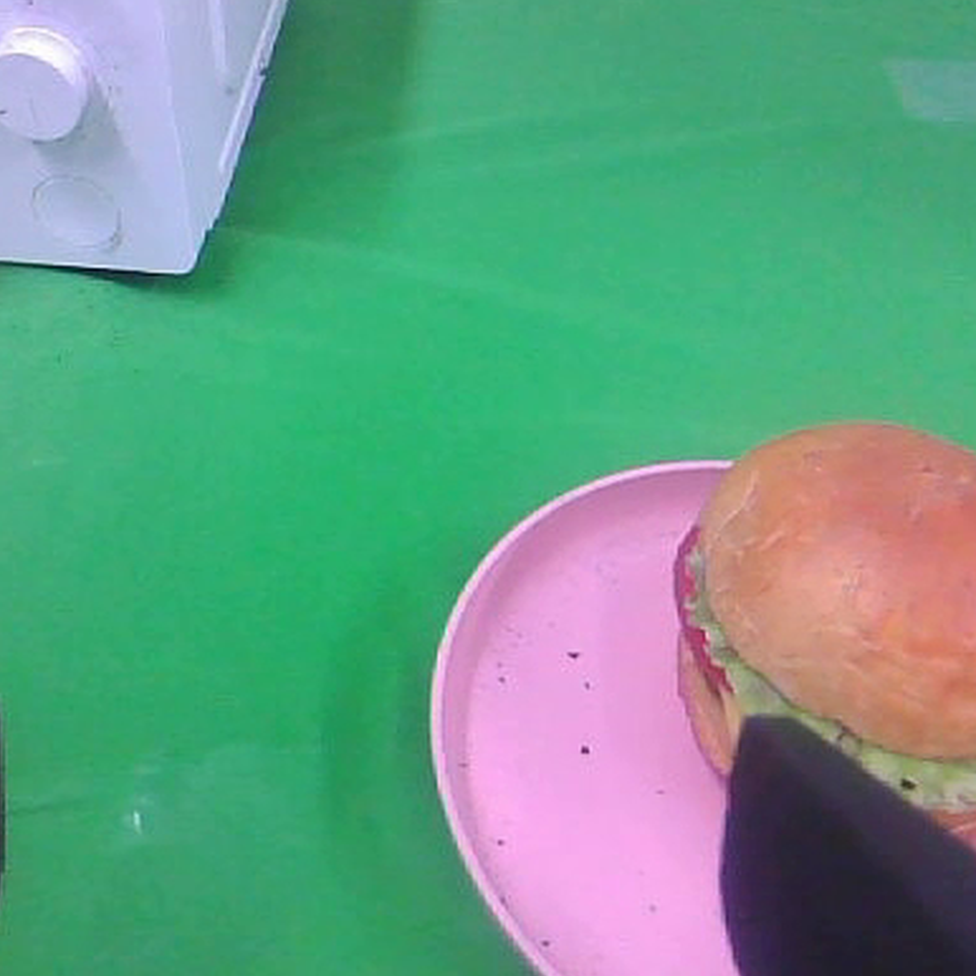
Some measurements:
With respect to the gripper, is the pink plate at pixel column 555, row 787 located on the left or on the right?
Right
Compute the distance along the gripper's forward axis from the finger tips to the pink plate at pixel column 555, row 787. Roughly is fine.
24cm
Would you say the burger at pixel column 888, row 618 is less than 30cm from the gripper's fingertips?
Yep
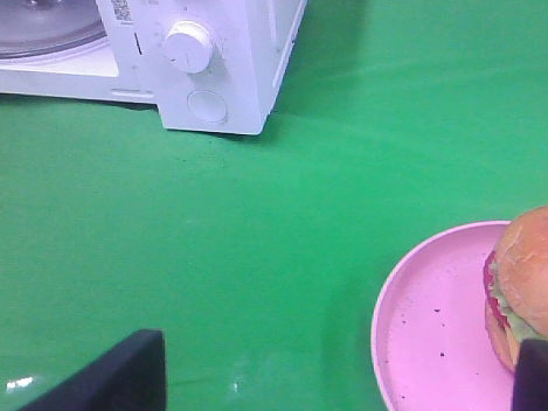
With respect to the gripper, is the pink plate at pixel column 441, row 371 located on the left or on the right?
Right
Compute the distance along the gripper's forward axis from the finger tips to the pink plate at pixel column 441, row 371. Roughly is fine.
24cm
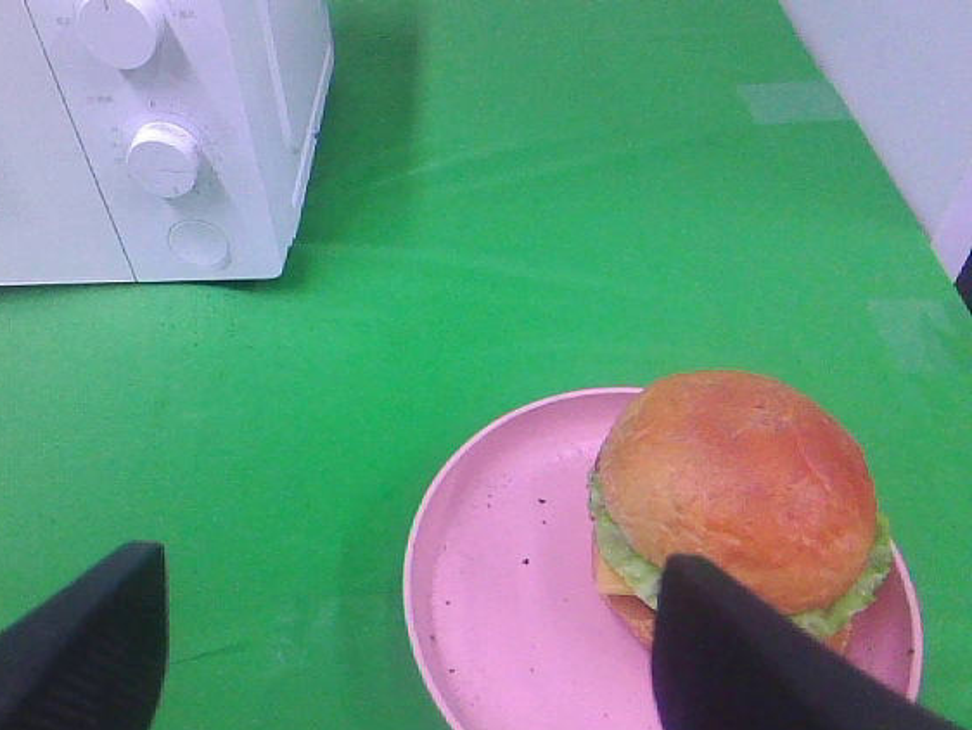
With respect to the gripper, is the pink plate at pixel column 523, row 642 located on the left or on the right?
Right
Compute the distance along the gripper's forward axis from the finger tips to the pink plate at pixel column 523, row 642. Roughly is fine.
21cm
